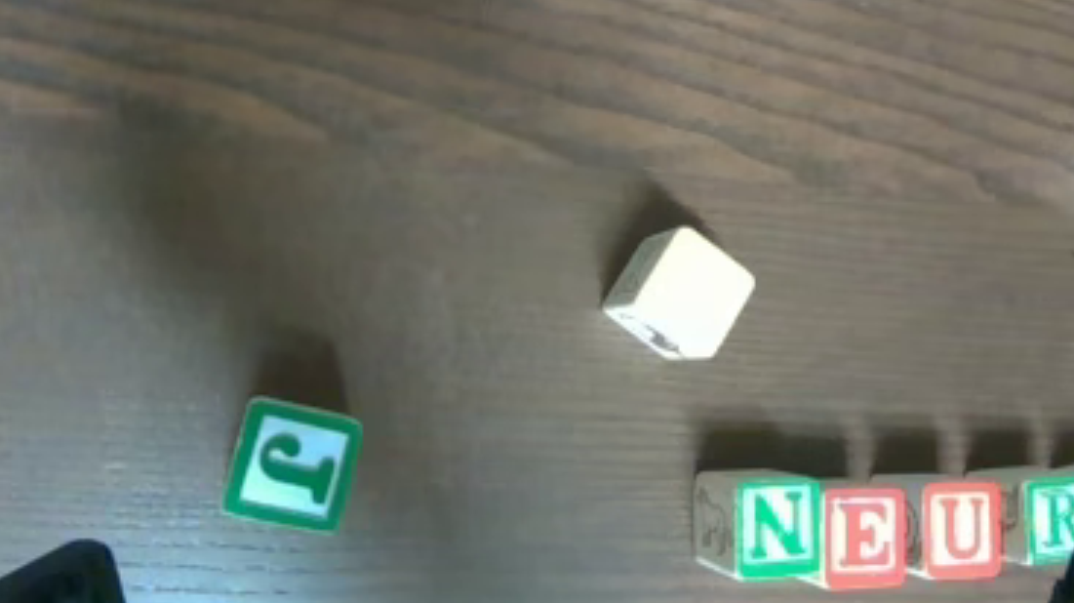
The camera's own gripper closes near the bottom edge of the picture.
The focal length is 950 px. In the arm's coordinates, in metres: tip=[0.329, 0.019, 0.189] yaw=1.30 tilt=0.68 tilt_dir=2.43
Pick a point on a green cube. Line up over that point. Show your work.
Green cube: pixel (297, 449)
Where the gripper would land: (357, 467)
Error right in the image: about -0.019 m
Error up in the image: about 0.007 m
Image right, in the arm's axes = (cos(yaw), sin(yaw)) = (cos(1.30), sin(1.30)) = (0.267, 0.964)
Image up, in the arm's axes = (-sin(yaw), cos(yaw)) = (-0.964, 0.267)
Move = error right * image right + error up * image up = -0.019 * (0.267, 0.964) + 0.007 * (-0.964, 0.267) = (-0.012, -0.016) m
Goal = tip + move = (0.329, 0.019) + (-0.012, -0.016) = (0.317, 0.003) m
Length of the move = sqrt((-0.012)^2 + (-0.016)^2) = 0.02000 m
Lined up before the move (within 0.02 m)? 0.02000 >= 0.02, so no
